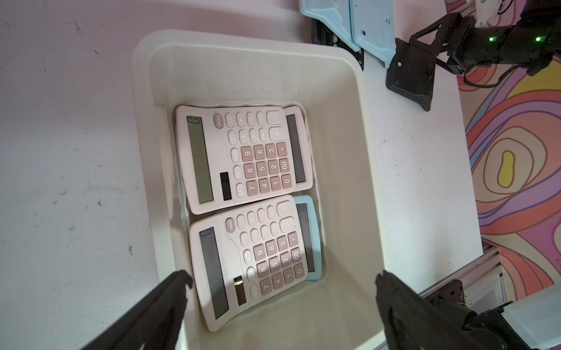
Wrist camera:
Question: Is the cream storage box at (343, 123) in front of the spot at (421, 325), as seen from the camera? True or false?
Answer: False

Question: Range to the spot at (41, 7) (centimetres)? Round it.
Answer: Looks like 23 cm.

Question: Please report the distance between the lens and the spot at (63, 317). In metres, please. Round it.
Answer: Around 0.22 m.

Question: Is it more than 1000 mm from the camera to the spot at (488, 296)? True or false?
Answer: False

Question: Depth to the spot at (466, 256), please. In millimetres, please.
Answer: 524 mm from the camera.

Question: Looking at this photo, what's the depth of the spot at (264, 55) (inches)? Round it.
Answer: Estimated at 7 in.

